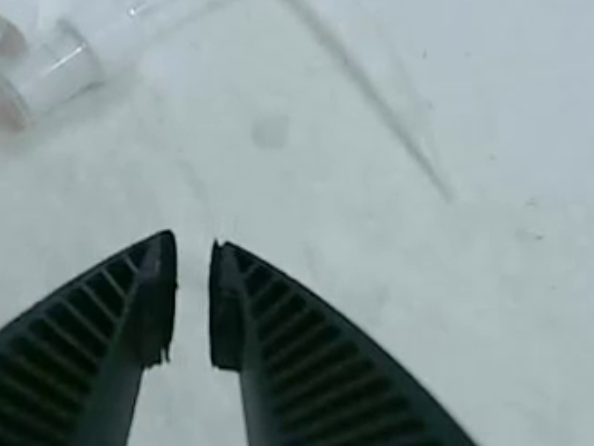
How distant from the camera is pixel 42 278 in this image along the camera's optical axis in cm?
21.2

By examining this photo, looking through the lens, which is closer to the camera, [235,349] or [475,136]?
[235,349]

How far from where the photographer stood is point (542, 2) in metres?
0.28

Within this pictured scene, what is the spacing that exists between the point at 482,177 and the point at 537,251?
2.6cm

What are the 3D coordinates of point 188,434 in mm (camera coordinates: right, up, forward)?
(-26, -51, 202)

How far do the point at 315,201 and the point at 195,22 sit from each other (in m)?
0.07

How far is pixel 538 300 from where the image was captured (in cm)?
22.6

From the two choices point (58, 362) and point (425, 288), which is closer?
point (58, 362)

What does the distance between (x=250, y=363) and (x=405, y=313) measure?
115 millimetres

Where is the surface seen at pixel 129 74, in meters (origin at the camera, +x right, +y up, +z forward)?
(-0.051, 0.045, 0.244)

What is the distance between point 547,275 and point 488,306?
0.02 m

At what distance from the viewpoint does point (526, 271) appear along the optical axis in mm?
229

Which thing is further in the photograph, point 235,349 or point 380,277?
point 380,277

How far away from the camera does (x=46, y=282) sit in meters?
0.21

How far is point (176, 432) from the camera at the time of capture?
202 millimetres

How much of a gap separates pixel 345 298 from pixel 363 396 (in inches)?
4.73

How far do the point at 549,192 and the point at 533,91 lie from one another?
0.04 meters

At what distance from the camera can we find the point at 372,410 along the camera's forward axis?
3.82 inches

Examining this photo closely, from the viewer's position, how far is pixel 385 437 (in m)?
0.09

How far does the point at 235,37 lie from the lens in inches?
10.05

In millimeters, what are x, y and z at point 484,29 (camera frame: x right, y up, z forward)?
(61, 63, 268)
